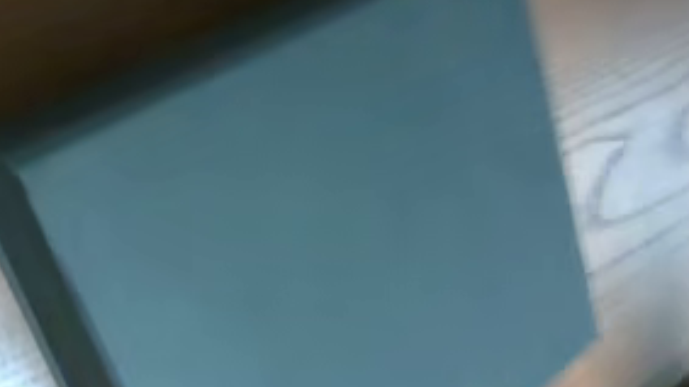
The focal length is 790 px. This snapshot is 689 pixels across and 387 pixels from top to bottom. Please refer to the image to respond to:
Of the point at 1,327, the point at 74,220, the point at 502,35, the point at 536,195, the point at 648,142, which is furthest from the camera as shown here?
the point at 648,142

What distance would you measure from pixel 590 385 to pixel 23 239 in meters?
0.40

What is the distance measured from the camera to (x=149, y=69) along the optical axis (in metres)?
0.25

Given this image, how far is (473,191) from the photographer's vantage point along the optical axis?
0.30m

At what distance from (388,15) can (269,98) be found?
0.179 feet

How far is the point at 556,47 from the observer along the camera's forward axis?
45.9 centimetres

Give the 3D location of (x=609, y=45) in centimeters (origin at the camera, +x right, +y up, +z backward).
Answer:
(15.2, 8.7, -49.0)

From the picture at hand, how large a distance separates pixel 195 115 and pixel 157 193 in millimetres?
25

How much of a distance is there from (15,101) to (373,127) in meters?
0.13

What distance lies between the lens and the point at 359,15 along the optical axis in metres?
0.26

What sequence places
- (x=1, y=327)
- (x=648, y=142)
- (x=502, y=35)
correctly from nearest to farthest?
(x=1, y=327) → (x=502, y=35) → (x=648, y=142)

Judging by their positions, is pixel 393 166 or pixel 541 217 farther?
pixel 541 217

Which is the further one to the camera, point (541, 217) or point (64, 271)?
point (541, 217)

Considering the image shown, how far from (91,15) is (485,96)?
14.8 cm

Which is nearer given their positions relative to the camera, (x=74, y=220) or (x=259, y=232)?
(x=74, y=220)

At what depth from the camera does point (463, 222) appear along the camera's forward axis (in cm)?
29.9

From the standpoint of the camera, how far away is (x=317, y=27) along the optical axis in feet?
0.81

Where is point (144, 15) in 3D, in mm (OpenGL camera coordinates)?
(-77, 69, -296)

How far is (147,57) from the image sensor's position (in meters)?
0.30

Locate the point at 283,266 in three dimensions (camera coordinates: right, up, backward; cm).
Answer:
(-2.0, -2.3, -24.7)

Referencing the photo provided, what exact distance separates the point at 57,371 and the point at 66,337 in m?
0.06

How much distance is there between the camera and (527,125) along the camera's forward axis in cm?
31.7

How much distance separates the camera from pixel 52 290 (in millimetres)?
225
